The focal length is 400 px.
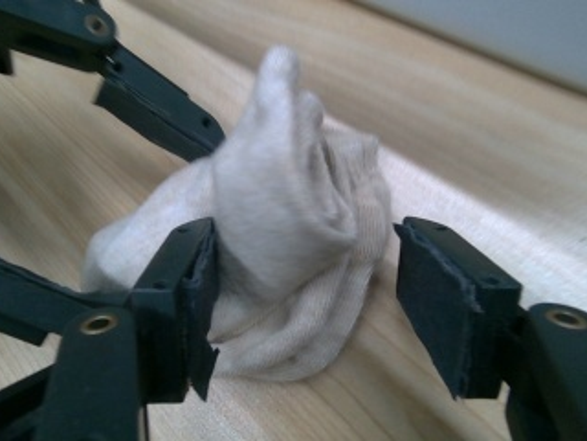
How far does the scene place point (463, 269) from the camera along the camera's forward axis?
71mm

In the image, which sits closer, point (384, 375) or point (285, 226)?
point (285, 226)

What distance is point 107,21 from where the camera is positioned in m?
0.10

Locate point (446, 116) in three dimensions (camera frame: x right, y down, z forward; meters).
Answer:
(0.049, -0.034, 0.131)

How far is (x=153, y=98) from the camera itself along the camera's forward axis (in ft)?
0.35

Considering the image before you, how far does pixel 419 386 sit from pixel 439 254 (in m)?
0.05

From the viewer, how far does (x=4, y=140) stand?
16.8cm

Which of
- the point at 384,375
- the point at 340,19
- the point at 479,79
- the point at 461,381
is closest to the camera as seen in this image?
the point at 461,381

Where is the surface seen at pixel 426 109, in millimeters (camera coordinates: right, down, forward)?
(44, -37, 133)

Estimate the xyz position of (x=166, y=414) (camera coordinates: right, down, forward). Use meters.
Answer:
(-0.037, 0.056, 0.114)

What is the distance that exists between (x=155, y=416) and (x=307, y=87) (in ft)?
0.39

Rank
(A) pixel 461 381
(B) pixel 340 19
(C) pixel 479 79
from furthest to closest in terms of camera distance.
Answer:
(B) pixel 340 19 > (C) pixel 479 79 > (A) pixel 461 381

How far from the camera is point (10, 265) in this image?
8.7 centimetres

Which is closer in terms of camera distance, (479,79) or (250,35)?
(479,79)

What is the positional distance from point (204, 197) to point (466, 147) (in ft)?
0.28

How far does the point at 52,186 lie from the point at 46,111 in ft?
0.13

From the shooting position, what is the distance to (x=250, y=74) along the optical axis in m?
0.15

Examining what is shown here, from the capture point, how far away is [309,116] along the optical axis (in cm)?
8.6

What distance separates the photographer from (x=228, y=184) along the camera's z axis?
0.273 ft

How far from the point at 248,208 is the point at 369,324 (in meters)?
0.05

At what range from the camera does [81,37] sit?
0.314ft

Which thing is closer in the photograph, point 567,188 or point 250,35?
point 567,188

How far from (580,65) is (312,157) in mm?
87
